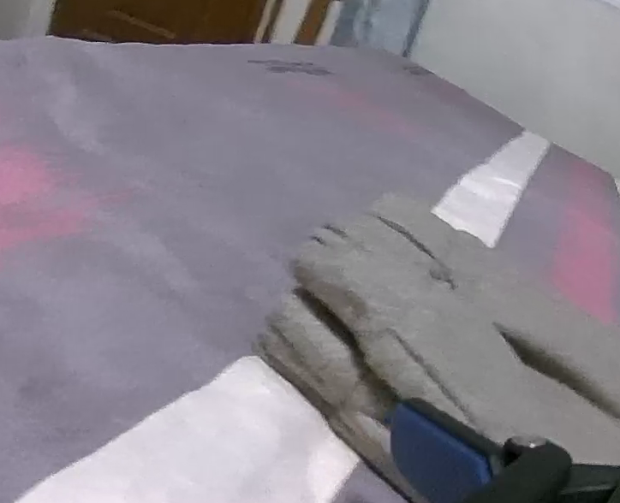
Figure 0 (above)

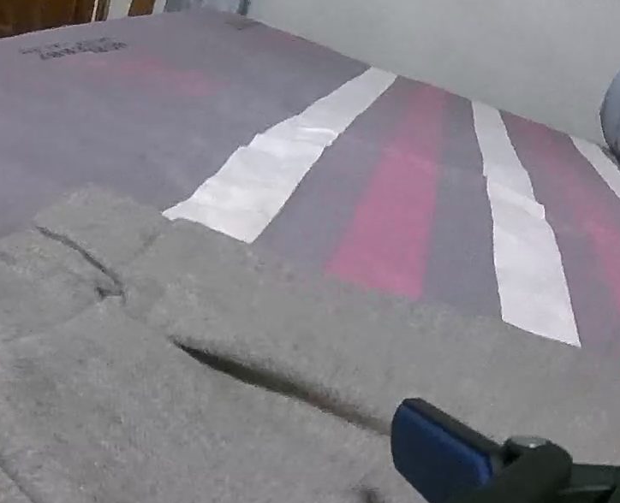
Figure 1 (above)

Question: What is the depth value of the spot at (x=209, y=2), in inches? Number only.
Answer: 61

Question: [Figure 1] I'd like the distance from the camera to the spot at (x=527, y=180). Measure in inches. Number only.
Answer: 26

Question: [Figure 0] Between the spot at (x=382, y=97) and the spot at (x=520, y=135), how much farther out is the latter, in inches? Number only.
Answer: 11

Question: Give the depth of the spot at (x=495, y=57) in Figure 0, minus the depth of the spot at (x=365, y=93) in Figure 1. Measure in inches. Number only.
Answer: 32

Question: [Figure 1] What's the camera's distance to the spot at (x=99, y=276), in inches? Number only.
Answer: 8

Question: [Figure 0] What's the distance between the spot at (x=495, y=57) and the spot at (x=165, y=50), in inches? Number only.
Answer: 52

